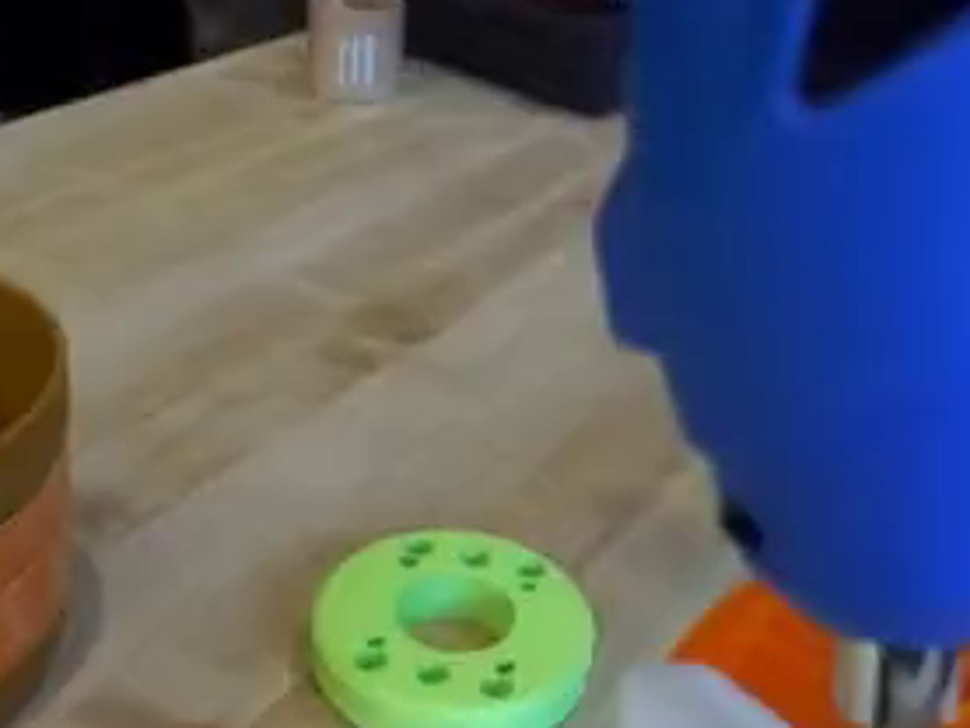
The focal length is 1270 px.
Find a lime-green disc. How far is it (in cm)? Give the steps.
Position in the image: (449, 610)
Edge pixels: (313, 642), (593, 642)
Size in pixels = 593 - 313 = 280 px
Real size ≈ 8.5 cm
Depth = focal length * real size / size in pixels = 1270 * 8.5 / 280 = 38.6 cm
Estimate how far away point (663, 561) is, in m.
0.468
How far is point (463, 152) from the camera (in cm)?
77.3
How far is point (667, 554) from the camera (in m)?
0.472
